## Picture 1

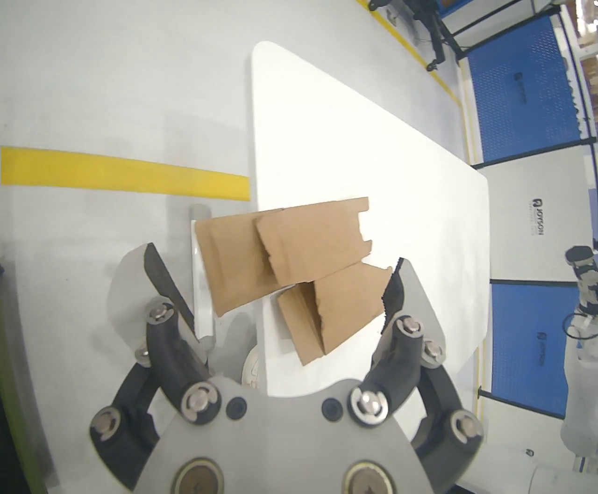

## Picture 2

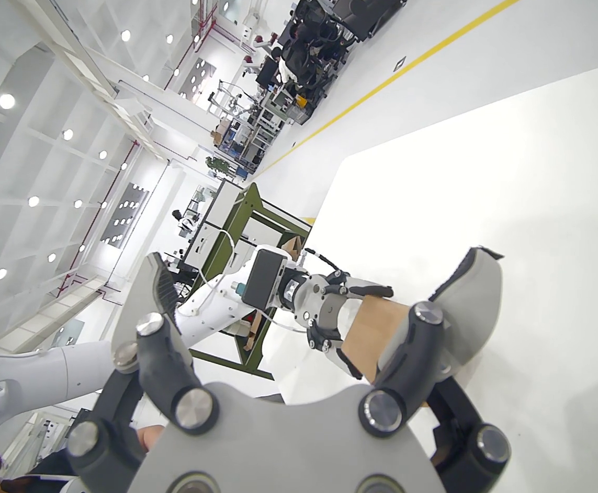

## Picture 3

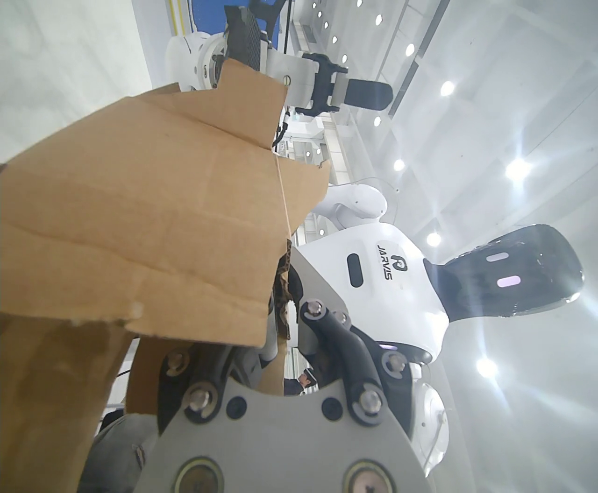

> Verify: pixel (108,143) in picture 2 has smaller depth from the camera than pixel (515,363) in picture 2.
no
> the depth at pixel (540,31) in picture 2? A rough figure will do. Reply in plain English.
0.9 meters, roughly.
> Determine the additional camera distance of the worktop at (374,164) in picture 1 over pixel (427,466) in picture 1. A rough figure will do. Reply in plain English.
The gap is 0.3 meters.
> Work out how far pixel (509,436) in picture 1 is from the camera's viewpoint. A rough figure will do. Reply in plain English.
It's roughly 2.5 meters from the lens.
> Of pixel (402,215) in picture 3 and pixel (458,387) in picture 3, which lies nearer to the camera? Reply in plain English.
Should be pixel (458,387) in picture 3.
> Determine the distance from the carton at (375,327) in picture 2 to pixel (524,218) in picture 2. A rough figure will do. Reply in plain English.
Best guess: 0.2 meters.
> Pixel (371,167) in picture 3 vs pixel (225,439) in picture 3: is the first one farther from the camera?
yes
